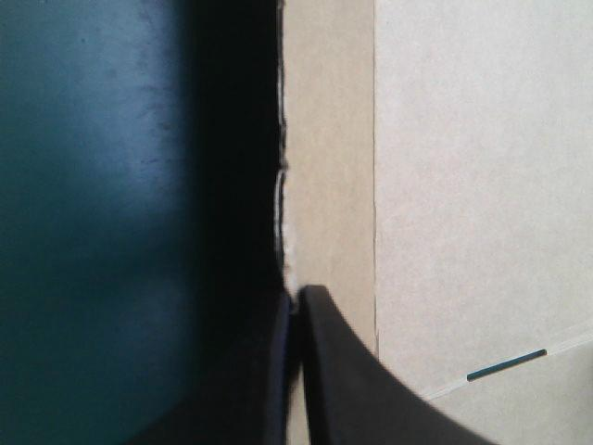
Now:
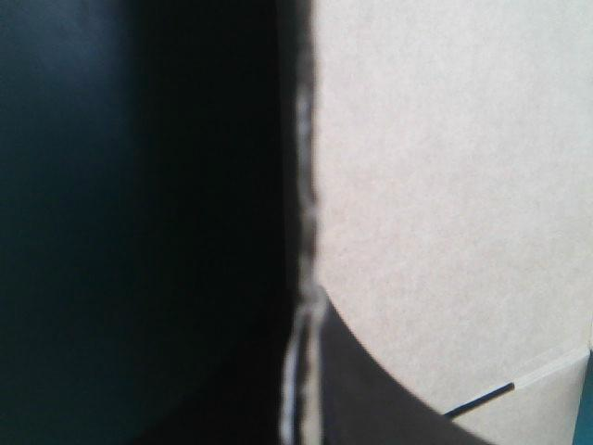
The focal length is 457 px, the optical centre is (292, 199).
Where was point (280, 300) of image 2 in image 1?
on the gripper
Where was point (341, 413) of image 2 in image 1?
on the gripper
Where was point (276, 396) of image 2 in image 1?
on the gripper
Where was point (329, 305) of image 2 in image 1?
on the gripper
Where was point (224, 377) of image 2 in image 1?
on the gripper
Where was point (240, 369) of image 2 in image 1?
on the gripper
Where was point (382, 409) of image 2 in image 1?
on the gripper
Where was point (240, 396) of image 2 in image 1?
on the gripper
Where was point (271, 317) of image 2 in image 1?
on the gripper
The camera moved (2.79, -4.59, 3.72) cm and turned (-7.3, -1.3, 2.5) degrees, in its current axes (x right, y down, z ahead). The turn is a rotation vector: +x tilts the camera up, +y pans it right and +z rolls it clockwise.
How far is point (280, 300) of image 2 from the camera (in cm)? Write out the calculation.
Same point in image 1: it moves with the camera, so can't triangulate
Estimated depth ≈ 10.6 cm
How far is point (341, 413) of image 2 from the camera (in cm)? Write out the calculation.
Same point in image 1: it moves with the camera, so can't triangulate
Estimated depth ≈ 6.5 cm
